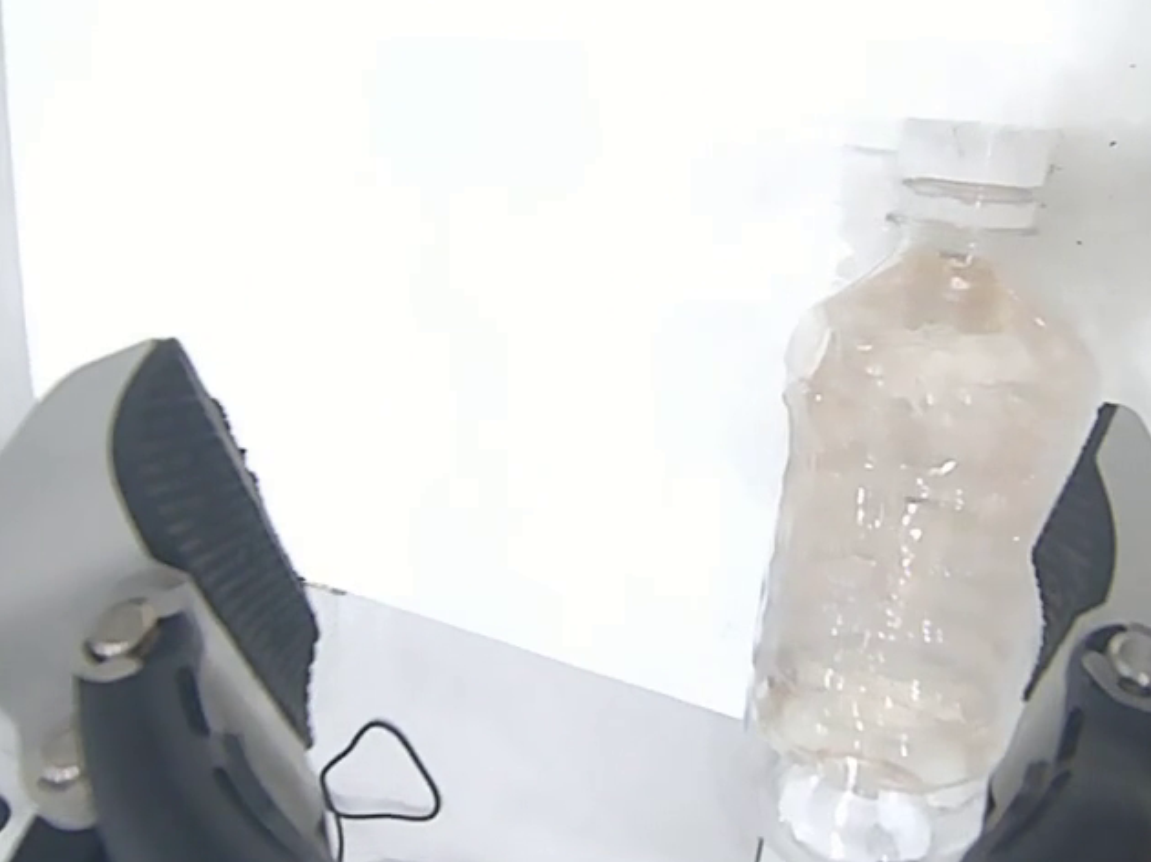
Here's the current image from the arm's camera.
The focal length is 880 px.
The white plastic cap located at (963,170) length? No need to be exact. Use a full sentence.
Taking its longest dimension, the white plastic cap located at (963,170) measures about 3 cm.
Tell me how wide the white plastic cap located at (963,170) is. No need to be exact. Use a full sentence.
Measured across, the white plastic cap located at (963,170) comes to 2 cm.
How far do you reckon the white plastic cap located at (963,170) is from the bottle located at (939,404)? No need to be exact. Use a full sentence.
A straight line from the white plastic cap located at (963,170) to the bottle located at (939,404) would be 5 cm long.
